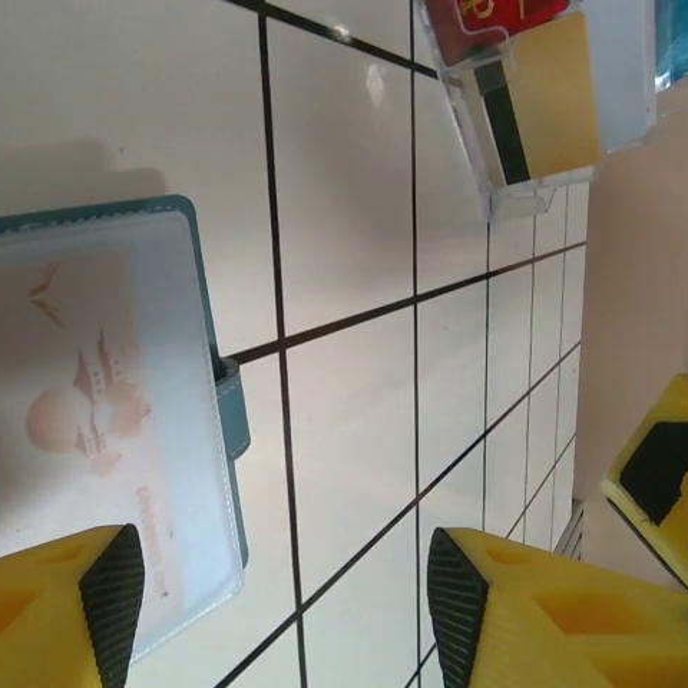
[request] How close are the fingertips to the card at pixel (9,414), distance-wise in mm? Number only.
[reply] 55
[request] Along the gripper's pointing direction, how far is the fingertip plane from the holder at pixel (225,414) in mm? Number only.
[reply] 52
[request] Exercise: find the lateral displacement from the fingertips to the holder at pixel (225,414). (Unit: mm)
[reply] 15 left
